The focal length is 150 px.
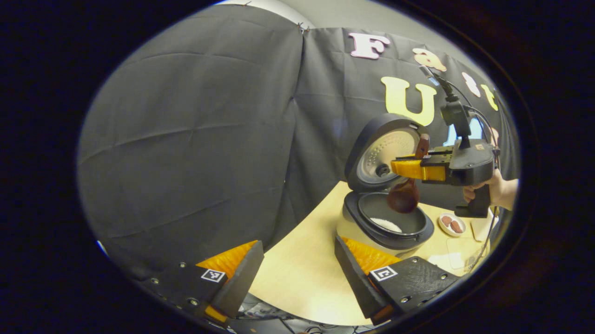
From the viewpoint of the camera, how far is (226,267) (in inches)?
3.07

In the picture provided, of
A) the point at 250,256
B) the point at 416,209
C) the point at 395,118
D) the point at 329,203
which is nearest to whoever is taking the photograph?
the point at 250,256

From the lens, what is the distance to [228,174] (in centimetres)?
66.6

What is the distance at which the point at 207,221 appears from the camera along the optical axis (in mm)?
613

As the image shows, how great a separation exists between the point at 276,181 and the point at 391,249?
774 mm

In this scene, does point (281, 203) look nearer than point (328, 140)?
No

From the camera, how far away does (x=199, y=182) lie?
557mm

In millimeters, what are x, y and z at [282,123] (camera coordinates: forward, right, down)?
(835, -95, -337)

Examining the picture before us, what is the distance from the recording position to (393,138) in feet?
1.066

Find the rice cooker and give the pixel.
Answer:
(386, 231)

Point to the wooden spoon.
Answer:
(403,196)

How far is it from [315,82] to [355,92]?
0.878 feet

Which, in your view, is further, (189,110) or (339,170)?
(339,170)

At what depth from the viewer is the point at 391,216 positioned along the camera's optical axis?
0.436 meters

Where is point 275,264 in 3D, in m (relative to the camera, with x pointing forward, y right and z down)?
(0.332, -0.062, 0.285)

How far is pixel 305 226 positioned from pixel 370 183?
0.927 feet

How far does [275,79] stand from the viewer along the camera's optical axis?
697mm

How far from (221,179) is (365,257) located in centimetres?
69.4

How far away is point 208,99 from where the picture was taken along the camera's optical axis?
484 millimetres
